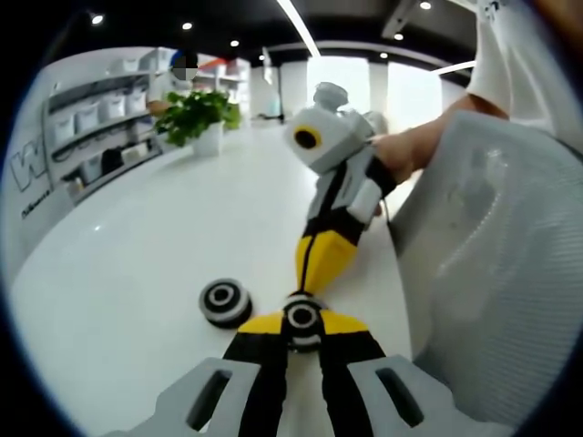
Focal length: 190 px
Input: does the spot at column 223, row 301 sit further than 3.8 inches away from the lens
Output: Yes.
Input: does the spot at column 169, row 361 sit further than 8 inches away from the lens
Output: No.
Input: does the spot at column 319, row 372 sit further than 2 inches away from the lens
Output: Yes.
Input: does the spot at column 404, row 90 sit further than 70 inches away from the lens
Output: Yes.
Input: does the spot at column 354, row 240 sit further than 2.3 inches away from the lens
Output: Yes.
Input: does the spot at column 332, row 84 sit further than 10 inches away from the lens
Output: No.
